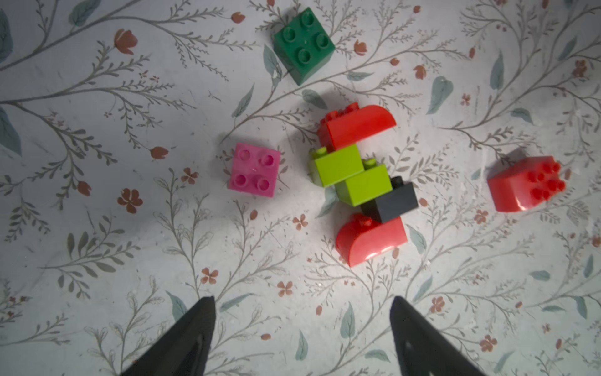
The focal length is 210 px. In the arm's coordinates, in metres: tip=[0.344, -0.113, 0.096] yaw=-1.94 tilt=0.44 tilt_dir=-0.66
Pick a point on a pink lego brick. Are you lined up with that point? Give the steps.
Pink lego brick: at (255, 161)
Where the gripper would land: (286, 247)
Gap right in the image ≈ -0.023 m
Gap up in the image ≈ 0.065 m
Image right, in the arm's axes = (cos(yaw), sin(yaw)) = (cos(-1.94), sin(-1.94)) = (-0.361, -0.933)
Image up, in the arm's axes = (-sin(yaw), cos(yaw)) = (0.933, -0.361)
Move = gap right · image right + gap up · image up = -0.023 · (-0.361, -0.933) + 0.065 · (0.933, -0.361) = (0.069, -0.002) m
New position = tip + move = (0.344, -0.113) + (0.069, -0.002) = (0.413, -0.115) m
Distance to move = √(0.069² + (-0.002)²) = 0.069 m
Lined up (within 0.02 m)? 0.069 ≥ 0.02, so no
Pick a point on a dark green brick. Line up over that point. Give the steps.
Dark green brick: at (303, 46)
Where the gripper would land: (286, 247)
Gap right in the image ≈ 0.010 m
Gap up in the image ≈ 0.139 m
Image right, in the arm's axes = (cos(yaw), sin(yaw)) = (cos(-1.94), sin(-1.94)) = (-0.361, -0.933)
Image up, in the arm's axes = (-sin(yaw), cos(yaw)) = (0.933, -0.361)
Move = gap right · image right + gap up · image up = 0.010 · (-0.361, -0.933) + 0.139 · (0.933, -0.361) = (0.126, -0.060) m
New position = tip + move = (0.344, -0.113) + (0.126, -0.060) = (0.470, -0.173) m
Distance to move = √(0.126² + (-0.060)²) = 0.140 m
Lined up already (within 0.02 m)? 0.140 ≥ 0.02, so no
